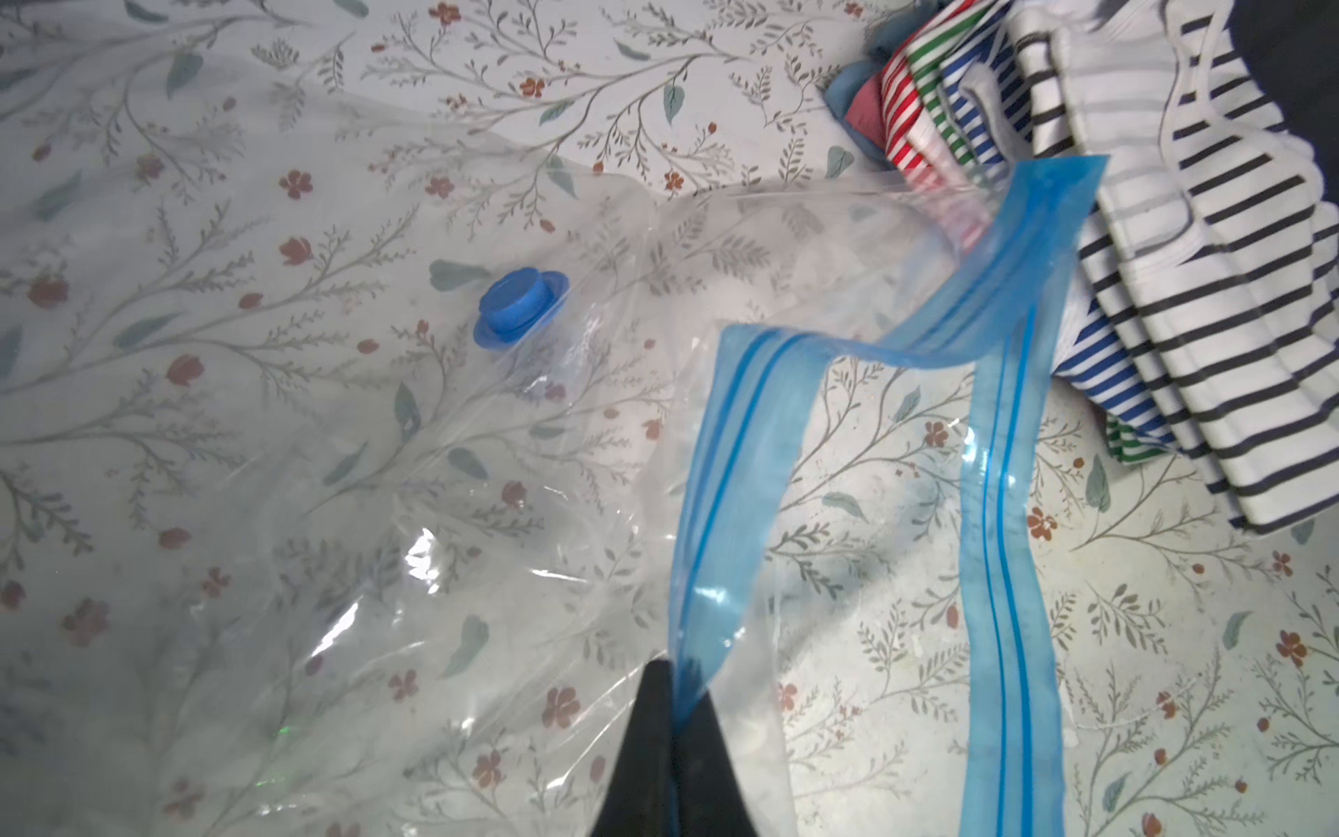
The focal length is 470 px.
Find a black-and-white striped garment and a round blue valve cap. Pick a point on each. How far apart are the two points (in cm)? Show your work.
Black-and-white striped garment: at (1211, 263), depth ≈ 23.9 cm
Round blue valve cap: at (523, 298), depth ≈ 23.6 cm
Difference across the image ≈ 34.9 cm
Depth difference = 23.9 − 23.6 = 0.3 cm
Total distance = √(difference across the image² + depth difference²) = √(34.9² + 0.3²) = 34.9 cm
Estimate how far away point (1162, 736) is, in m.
0.249
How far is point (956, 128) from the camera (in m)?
0.281
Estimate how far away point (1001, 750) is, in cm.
23.4
